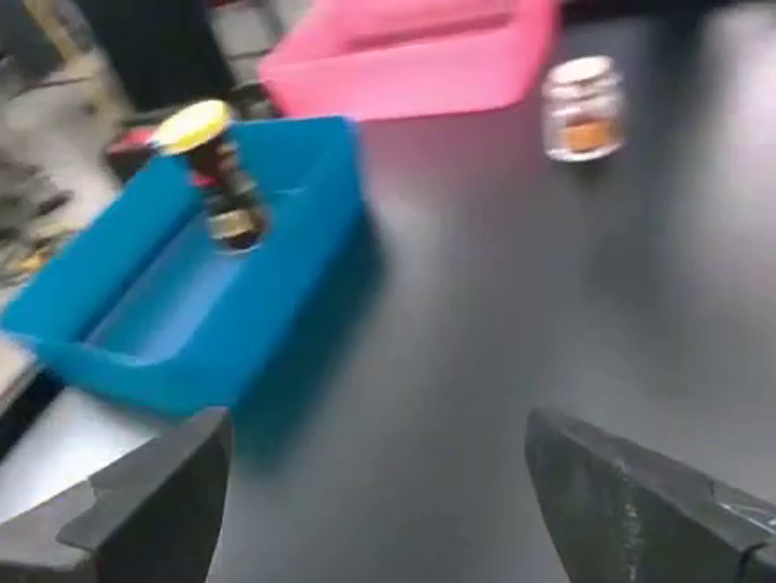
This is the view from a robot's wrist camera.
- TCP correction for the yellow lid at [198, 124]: left: 10.4cm / up: 5.1cm
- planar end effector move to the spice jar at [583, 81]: right: 16.0cm / up: 7.9cm
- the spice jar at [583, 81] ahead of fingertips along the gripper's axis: 32.5cm
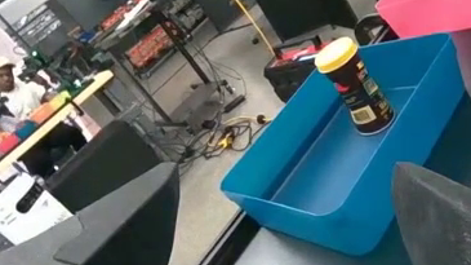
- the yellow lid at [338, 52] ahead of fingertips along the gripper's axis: 35.6cm
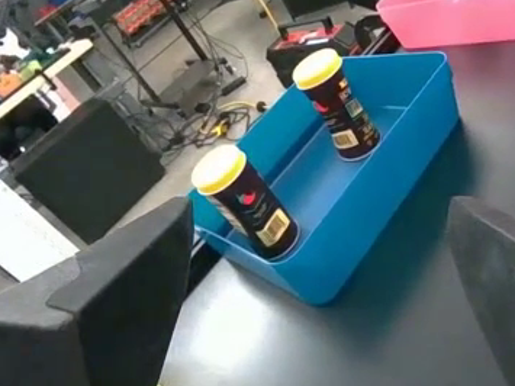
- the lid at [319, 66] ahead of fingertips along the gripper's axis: 34.3cm
